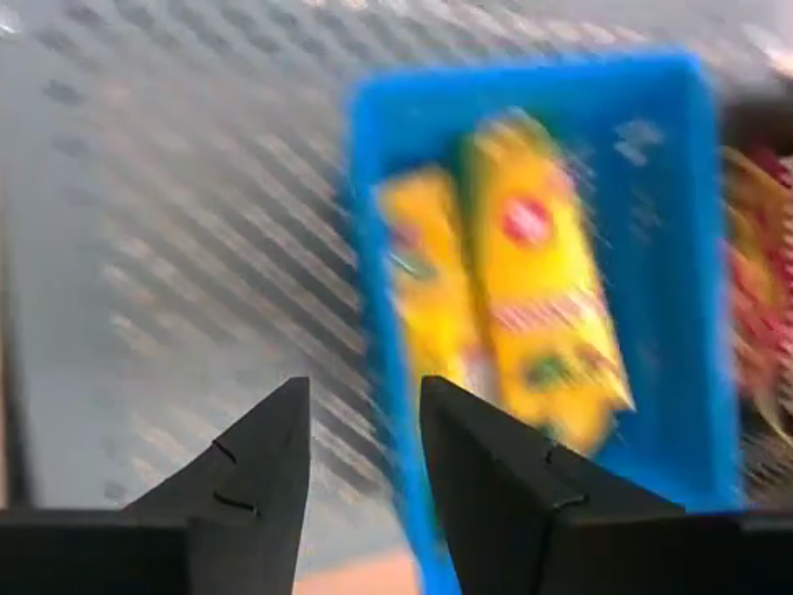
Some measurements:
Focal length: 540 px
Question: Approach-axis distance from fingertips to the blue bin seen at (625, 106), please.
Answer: Roughly 14.4 cm ahead of the tips.

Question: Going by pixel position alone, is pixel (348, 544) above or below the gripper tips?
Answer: In the picture, pixel (348, 544) is below the gripper tips.

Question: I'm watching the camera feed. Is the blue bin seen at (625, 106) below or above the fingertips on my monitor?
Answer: The blue bin seen at (625, 106) appears above the fingertips in the image.

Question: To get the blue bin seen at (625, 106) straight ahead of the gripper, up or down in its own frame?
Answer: Move up.

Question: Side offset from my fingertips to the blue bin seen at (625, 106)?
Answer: Roughly 11.9 cm right.

